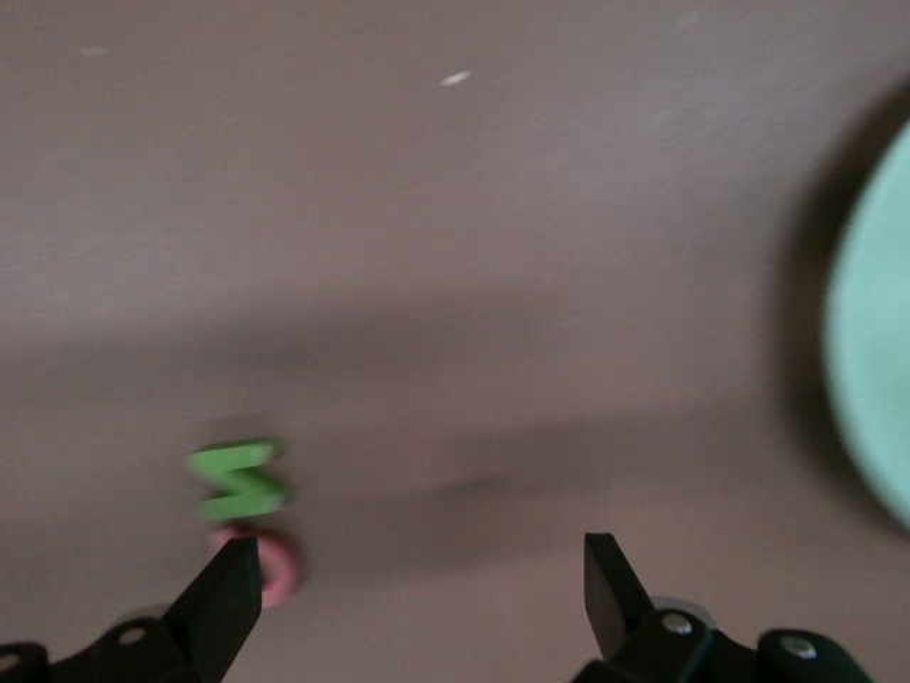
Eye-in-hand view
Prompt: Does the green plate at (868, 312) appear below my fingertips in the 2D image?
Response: no

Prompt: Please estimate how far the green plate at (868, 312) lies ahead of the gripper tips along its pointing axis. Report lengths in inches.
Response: approx. 1.3 inches

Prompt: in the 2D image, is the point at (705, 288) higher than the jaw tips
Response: yes

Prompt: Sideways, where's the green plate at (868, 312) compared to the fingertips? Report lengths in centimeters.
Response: 15.5 centimeters to the right

